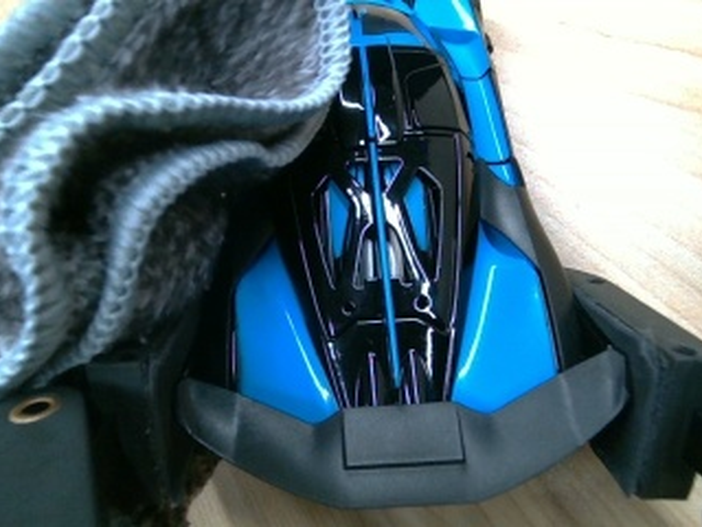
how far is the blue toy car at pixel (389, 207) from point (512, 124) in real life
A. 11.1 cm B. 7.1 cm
B.
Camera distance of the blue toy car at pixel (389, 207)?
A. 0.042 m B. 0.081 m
B.
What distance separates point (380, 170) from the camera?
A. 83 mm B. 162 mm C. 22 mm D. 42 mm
A.
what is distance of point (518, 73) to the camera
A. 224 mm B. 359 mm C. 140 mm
C.
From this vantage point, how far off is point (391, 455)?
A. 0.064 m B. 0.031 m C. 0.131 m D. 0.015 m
A.
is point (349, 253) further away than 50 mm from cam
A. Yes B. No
A.
